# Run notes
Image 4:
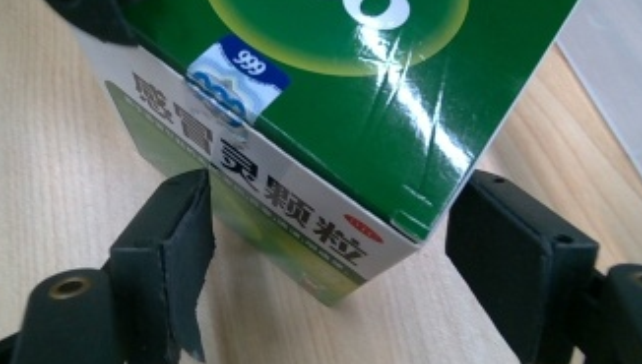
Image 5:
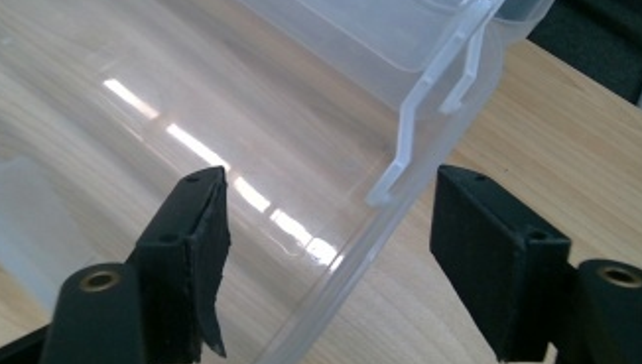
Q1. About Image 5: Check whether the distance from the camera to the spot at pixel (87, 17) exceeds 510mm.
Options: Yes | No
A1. No

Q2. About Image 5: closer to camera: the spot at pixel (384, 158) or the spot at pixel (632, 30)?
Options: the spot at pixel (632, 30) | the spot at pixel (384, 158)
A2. the spot at pixel (384, 158)

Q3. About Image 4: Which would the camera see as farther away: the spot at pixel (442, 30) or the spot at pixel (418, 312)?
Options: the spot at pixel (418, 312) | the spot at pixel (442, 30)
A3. the spot at pixel (418, 312)

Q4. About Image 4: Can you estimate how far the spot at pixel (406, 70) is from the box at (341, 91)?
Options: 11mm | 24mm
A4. 11mm

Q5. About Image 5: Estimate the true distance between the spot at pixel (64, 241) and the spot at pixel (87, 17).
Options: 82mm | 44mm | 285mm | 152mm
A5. 152mm

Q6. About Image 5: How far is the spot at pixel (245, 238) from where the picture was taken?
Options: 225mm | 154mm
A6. 225mm

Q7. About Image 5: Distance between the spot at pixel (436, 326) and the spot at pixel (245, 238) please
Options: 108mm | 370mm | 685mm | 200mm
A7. 108mm

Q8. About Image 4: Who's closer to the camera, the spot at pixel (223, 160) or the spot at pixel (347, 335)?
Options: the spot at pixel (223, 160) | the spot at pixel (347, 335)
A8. the spot at pixel (223, 160)

